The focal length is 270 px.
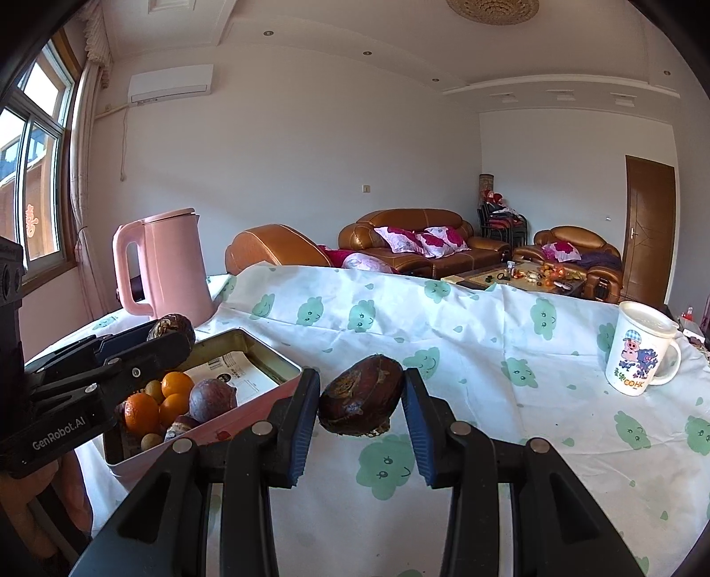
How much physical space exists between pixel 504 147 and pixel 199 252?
486.6cm

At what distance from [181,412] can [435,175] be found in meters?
3.947

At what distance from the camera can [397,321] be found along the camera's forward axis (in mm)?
408

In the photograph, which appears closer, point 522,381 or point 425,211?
point 522,381

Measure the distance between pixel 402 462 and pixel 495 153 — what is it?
5.013 meters

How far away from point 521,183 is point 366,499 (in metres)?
4.738

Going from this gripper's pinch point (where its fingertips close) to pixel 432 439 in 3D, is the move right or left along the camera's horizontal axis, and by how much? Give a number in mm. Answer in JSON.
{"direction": "right", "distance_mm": 21}

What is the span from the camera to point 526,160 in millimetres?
3284

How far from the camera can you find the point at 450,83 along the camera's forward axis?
108.61 inches

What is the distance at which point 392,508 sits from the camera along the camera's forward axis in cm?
15.0

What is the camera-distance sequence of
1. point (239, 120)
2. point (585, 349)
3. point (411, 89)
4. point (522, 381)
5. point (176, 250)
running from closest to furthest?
1. point (522, 381)
2. point (585, 349)
3. point (176, 250)
4. point (239, 120)
5. point (411, 89)

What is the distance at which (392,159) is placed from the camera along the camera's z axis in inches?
116.97

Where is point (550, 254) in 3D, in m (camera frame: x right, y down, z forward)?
(2.349, -0.629, 2.693)

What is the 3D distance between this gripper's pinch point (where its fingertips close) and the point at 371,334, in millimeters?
261

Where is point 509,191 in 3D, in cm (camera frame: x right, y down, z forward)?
(249.5, -188.9, 371.6)

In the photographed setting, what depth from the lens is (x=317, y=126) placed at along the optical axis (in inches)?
92.67

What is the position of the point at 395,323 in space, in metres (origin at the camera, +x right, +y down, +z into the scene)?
(0.056, 0.027, 0.406)

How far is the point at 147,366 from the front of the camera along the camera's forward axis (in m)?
0.107

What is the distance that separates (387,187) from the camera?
9.952 ft

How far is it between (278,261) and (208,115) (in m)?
1.840

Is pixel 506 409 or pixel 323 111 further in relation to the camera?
pixel 323 111

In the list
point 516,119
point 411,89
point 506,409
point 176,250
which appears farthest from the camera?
point 516,119

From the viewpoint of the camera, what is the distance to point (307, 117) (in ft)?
7.446

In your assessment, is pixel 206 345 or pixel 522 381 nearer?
pixel 522 381

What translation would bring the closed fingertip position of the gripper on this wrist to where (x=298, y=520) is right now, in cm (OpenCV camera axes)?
(-4.2, 10.9, 1.0)

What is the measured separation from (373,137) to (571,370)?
3.215 m

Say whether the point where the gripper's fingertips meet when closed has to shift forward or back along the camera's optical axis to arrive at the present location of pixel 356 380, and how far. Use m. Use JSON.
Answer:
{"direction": "back", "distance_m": 0.019}
